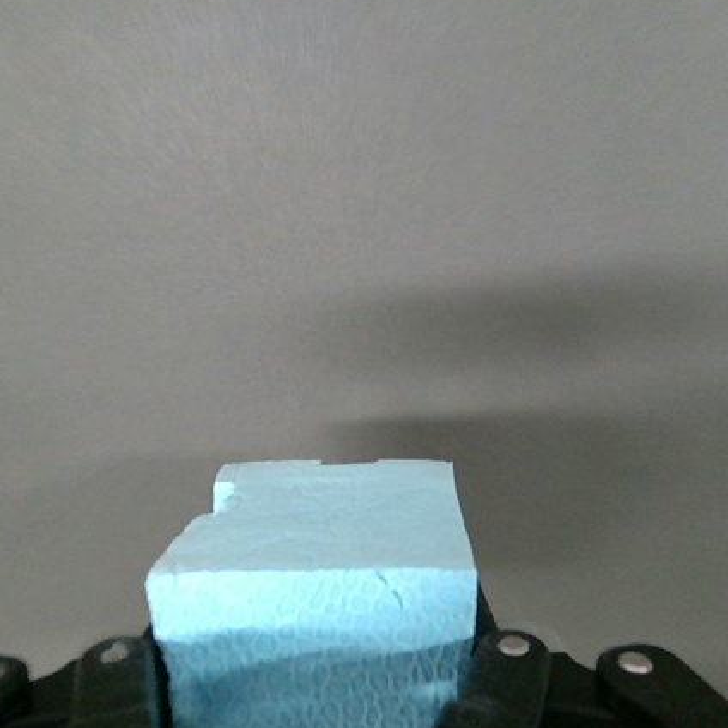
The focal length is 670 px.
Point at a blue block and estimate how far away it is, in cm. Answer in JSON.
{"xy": [315, 603], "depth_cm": 11.9}
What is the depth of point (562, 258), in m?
0.242
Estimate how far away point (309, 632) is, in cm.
12.0
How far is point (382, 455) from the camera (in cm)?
26.1
